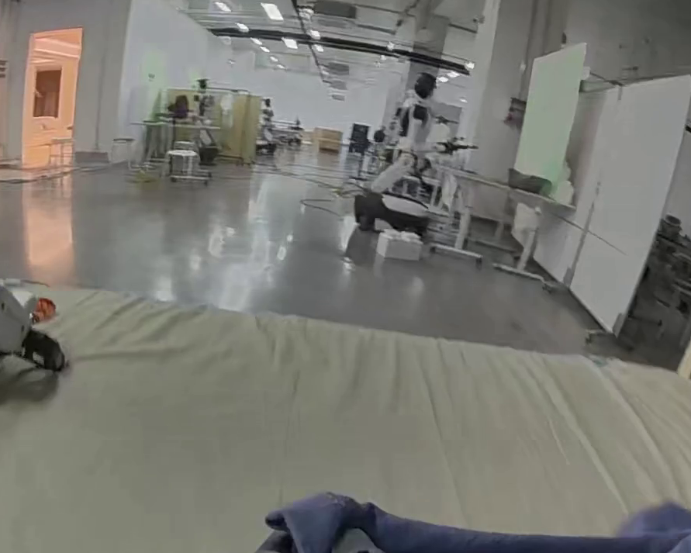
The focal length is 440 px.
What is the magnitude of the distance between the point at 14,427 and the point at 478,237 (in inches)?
186.16

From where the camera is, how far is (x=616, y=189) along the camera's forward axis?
2.77m

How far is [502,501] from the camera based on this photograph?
0.48 m

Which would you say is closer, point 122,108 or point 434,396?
point 434,396

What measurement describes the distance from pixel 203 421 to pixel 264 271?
7.372 feet

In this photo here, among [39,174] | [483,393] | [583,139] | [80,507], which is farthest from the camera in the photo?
[39,174]

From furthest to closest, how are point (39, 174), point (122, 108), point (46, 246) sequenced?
point (122, 108)
point (39, 174)
point (46, 246)

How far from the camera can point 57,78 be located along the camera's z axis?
5563 millimetres

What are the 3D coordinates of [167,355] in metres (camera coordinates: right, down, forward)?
(-0.290, 0.124, 0.670)

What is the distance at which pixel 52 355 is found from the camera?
56.2cm

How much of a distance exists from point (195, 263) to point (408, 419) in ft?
7.68

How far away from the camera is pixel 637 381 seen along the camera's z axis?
88.2 centimetres

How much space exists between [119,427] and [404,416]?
1.322ft

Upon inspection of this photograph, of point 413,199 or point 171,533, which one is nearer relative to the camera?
point 171,533

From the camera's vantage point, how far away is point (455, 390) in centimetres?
72.2

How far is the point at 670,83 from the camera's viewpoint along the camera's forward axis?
2.15 meters

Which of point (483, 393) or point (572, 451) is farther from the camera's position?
point (483, 393)

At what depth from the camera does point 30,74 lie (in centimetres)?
532.7

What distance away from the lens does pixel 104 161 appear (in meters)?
5.95

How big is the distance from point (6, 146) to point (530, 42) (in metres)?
7.83

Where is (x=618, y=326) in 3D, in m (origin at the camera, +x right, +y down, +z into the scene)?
(1.740, 0.264, 2.456)

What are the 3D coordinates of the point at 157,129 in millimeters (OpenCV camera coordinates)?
(-2685, -2224, 5856)

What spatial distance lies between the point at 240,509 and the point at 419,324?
1972mm
